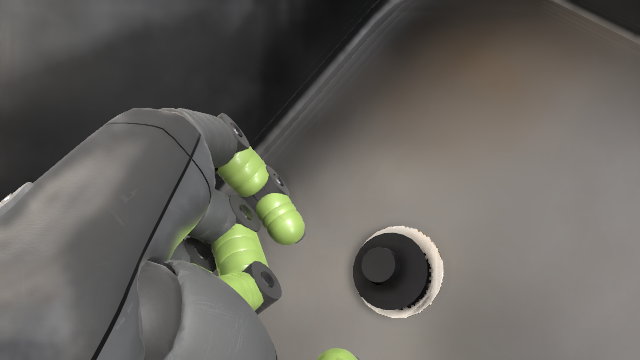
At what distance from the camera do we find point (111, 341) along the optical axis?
7.9 cm

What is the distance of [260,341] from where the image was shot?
0.107m

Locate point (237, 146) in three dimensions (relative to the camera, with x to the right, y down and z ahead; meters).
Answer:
(-0.029, -0.012, 0.183)

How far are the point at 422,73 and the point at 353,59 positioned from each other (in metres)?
0.066

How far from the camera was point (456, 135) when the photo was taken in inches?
15.79

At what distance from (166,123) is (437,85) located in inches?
12.87

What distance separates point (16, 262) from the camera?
7.7 centimetres

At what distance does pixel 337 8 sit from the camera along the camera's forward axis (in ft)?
1.404

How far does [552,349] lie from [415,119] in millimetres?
192

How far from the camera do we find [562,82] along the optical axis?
0.381m

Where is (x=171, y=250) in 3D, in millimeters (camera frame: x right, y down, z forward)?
(-31, 15, 110)

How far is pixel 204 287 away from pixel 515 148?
327 millimetres

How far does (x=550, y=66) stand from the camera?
1.273 feet

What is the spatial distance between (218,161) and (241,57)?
0.241m

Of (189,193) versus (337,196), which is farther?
(337,196)

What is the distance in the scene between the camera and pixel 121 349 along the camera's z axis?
8.0 cm

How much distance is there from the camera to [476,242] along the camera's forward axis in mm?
371

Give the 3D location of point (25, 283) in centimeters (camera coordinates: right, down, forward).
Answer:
(-4.2, 1.5, 7.5)

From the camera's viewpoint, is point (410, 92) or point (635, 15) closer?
point (635, 15)

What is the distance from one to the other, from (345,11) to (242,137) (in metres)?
0.281

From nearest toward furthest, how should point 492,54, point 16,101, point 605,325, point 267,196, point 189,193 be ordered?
1. point 189,193
2. point 267,196
3. point 16,101
4. point 605,325
5. point 492,54

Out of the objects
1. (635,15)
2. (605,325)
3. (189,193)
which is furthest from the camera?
(635,15)
